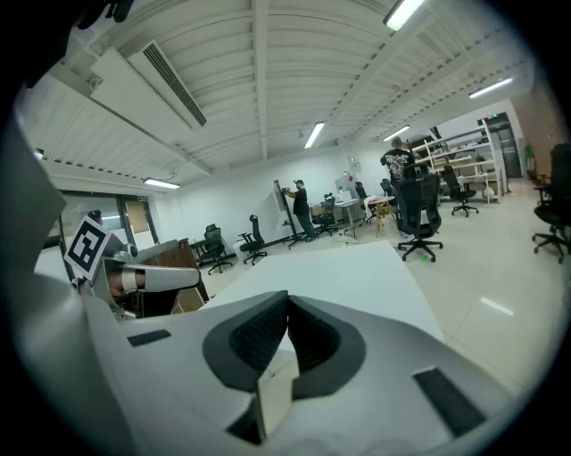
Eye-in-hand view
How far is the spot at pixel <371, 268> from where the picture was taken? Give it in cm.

45.4 centimetres

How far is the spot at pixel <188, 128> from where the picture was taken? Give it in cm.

143.5 centimetres

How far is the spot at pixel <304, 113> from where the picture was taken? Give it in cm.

227.7 centimetres

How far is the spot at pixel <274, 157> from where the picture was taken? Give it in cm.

382.5 centimetres

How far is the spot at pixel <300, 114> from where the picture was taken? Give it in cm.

228.3 centimetres

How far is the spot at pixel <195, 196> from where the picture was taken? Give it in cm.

367.1 centimetres

